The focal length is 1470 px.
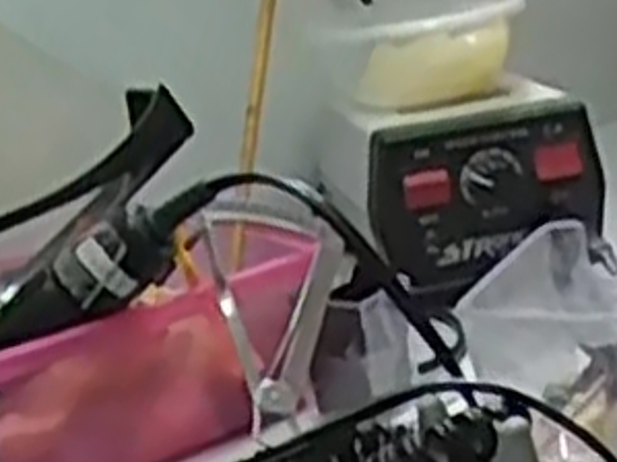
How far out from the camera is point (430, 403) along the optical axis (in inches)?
17.47

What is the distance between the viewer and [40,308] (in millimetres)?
492

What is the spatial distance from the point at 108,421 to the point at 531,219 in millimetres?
224

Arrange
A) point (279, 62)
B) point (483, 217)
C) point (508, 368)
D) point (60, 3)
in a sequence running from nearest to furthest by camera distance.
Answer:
1. point (508, 368)
2. point (483, 217)
3. point (279, 62)
4. point (60, 3)

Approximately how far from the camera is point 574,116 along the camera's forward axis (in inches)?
24.99

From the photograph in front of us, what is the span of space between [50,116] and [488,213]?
192 millimetres

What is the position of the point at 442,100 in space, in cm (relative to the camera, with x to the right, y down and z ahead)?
(6.3, -6.1, 68.5)

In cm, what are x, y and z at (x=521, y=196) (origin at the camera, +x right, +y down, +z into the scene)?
(9.3, -1.5, 63.9)

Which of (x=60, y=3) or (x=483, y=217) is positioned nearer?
(x=483, y=217)

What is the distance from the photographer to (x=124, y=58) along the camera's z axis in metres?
0.77

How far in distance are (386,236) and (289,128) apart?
10.7 cm

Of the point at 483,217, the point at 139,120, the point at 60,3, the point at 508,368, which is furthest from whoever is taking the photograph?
the point at 60,3

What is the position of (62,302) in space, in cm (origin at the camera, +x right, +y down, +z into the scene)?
(-8.1, 2.3, 48.8)

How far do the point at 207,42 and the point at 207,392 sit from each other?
0.24 meters

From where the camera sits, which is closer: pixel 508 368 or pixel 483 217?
pixel 508 368

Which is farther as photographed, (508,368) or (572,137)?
(572,137)

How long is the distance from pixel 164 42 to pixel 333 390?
0.27 m

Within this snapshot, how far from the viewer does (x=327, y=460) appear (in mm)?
447

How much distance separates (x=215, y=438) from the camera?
0.55 metres

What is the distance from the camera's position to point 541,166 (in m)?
0.64

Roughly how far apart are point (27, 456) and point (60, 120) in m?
0.14

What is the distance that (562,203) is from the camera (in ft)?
2.14

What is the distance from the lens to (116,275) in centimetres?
48.4
